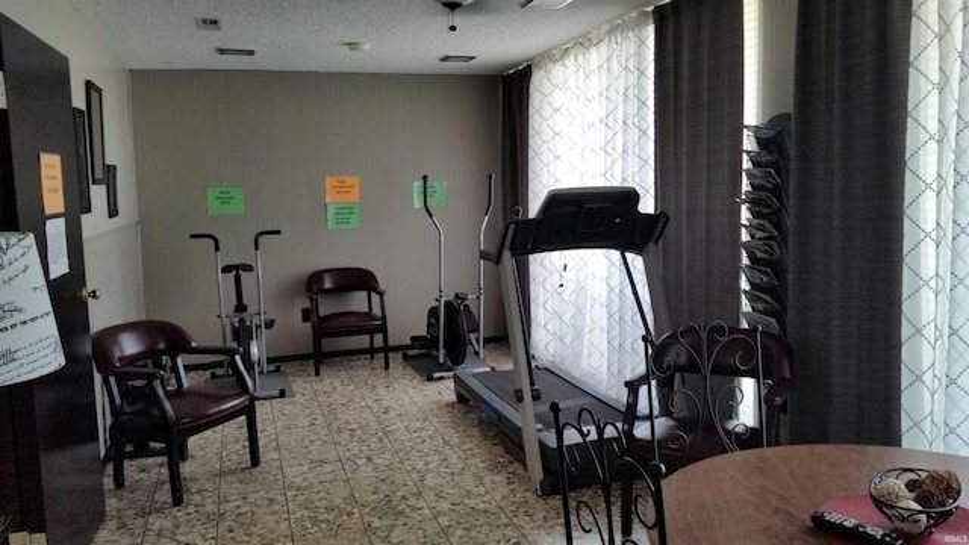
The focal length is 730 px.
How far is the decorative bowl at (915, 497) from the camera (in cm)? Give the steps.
Edges: (868, 492), (963, 492)
Real span ≈ 18.6 cm
Apparent span = 963 - 868 = 95 px
Distance from the camera = focal length · real span / apparent span = 730 · 18.6 / 95 = 142.9 cm
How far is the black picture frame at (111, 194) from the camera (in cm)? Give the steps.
Edges: (110, 164), (113, 218)
Real span ≈ 33.8 cm
Apparent span = √((113 - 110)² + (218 - 164)²) = 54 px
Distance from the camera = focal length · real span / apparent span = 730 · 33.8 / 54 = 456.9 cm
